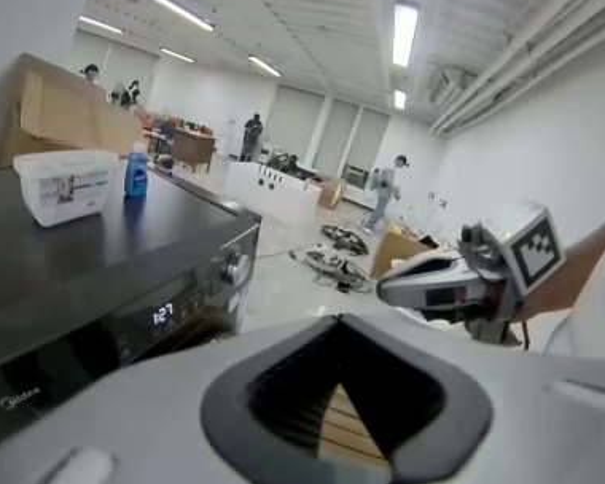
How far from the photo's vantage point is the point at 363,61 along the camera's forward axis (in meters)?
3.167

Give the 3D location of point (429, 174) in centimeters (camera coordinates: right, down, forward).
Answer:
(274.9, -141.8, 462.0)

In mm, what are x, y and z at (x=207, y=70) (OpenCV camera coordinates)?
(-2299, -3817, 4511)

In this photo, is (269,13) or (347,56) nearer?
(269,13)

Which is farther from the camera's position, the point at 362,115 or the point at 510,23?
the point at 362,115

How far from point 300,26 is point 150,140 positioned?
12.313 ft

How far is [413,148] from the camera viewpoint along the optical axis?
4.568 metres

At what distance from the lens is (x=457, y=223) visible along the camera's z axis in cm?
284.3

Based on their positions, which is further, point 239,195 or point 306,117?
point 306,117

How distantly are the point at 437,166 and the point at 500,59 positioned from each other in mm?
3547

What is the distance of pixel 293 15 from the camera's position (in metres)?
2.403

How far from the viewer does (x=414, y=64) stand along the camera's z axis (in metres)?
2.616

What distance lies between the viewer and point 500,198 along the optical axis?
1.872 meters

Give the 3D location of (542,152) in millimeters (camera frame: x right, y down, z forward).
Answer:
(1930, -650, 1290)

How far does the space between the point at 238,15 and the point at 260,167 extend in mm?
2551

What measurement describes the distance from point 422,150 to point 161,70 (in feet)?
21.719

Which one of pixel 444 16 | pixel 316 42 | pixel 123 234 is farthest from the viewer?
pixel 316 42

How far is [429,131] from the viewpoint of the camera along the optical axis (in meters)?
4.384

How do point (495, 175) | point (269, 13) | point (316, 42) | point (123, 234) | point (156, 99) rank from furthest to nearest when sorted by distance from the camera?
point (156, 99)
point (316, 42)
point (269, 13)
point (495, 175)
point (123, 234)

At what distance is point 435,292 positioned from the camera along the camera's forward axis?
209 mm

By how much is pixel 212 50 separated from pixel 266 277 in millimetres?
5228

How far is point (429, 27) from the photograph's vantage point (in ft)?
5.383

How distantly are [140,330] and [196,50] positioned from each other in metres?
6.345
